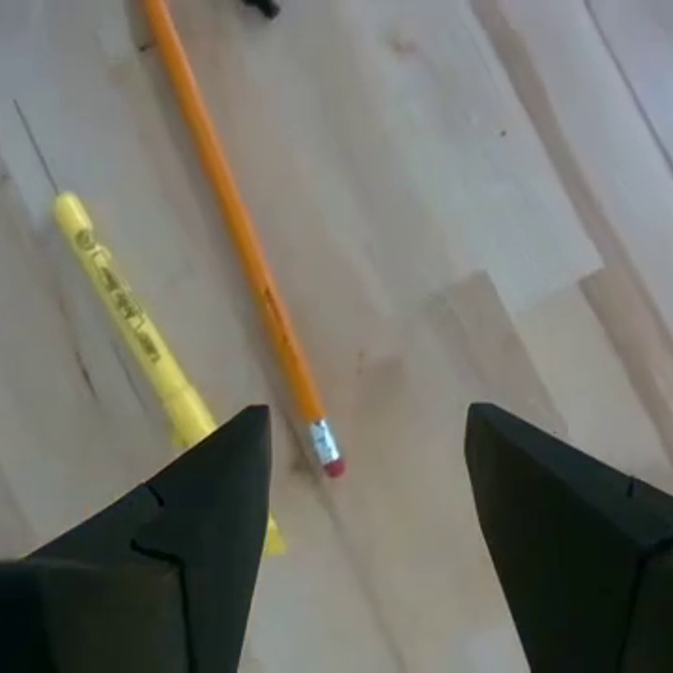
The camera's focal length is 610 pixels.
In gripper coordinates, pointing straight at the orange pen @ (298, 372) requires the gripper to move down.
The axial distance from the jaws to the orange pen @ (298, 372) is 93 millimetres.
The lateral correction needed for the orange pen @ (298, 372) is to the left.
